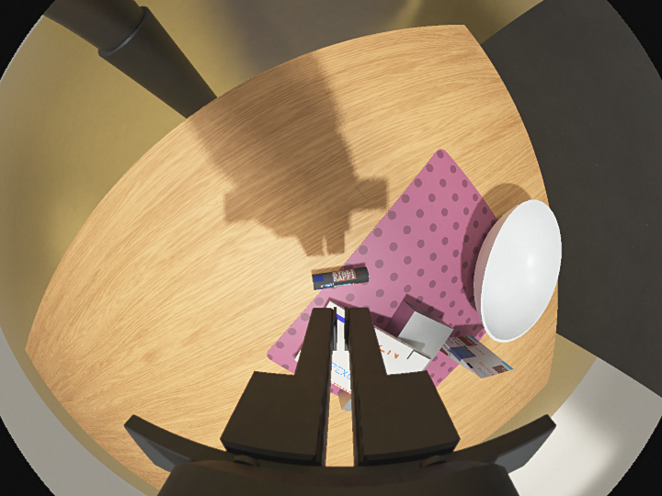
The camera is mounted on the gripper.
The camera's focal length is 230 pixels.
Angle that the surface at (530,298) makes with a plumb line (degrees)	34°
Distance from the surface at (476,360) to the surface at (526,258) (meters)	0.16 metres
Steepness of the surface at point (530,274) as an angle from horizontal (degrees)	44°
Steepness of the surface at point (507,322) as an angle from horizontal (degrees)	58°
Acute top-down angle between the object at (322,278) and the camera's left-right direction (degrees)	7°
